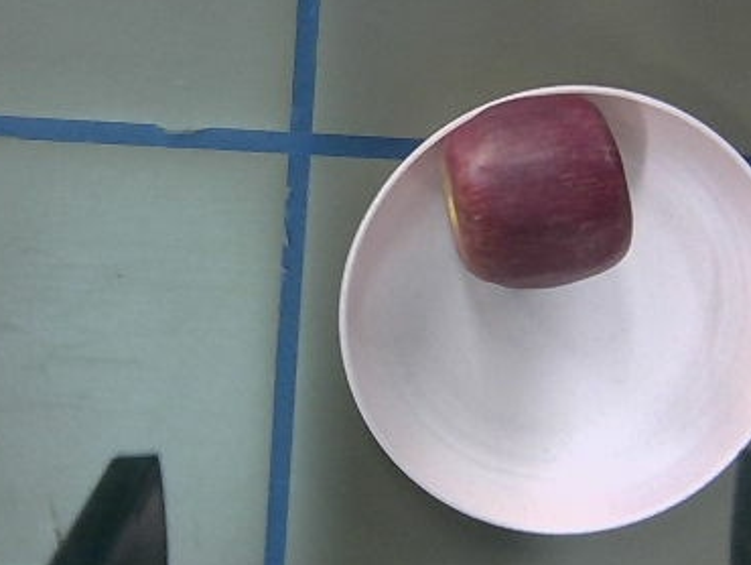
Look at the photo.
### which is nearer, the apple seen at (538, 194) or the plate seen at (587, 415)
Comparing the apple seen at (538, 194) and the plate seen at (587, 415), the smaller distance from the camera belongs to the apple.

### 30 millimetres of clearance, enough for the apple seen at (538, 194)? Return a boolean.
false

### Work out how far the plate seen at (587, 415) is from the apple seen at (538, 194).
Measured in 3D, the distance from the plate seen at (587, 415) to the apple seen at (538, 194) is 138 millimetres.

